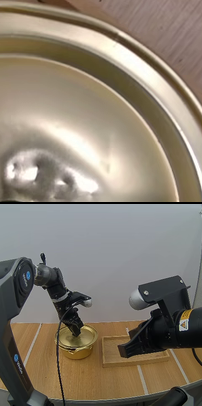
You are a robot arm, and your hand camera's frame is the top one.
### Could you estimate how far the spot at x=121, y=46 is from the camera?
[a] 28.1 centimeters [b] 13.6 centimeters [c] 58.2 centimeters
b

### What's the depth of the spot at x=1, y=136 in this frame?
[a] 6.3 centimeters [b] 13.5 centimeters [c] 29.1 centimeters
b

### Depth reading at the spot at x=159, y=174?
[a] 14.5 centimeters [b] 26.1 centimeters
a

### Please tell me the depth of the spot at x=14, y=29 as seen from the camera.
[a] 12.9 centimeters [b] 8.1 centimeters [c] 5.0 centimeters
a

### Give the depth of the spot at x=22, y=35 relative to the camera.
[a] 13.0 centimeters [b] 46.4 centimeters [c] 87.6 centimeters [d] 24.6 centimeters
a

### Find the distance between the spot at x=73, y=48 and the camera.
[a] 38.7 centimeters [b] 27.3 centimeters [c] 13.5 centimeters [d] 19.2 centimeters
c

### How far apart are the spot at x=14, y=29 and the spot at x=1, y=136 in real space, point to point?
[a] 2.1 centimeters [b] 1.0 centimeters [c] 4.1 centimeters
c

